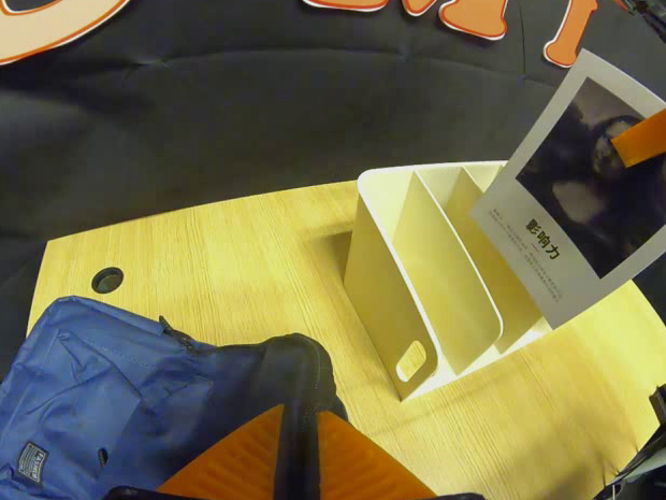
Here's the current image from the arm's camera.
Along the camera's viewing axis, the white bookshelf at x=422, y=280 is 48.4 centimeters out.
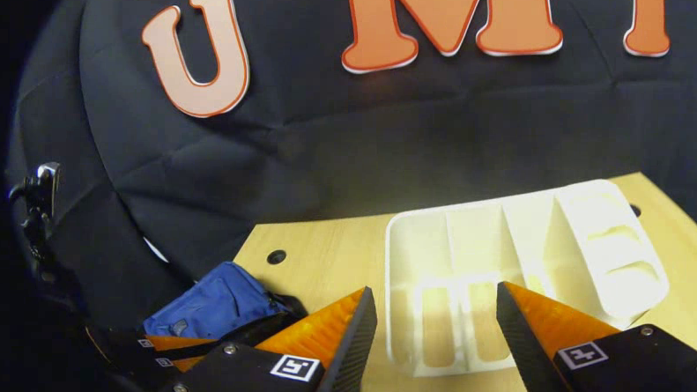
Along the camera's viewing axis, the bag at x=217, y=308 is 41.1 centimeters out.
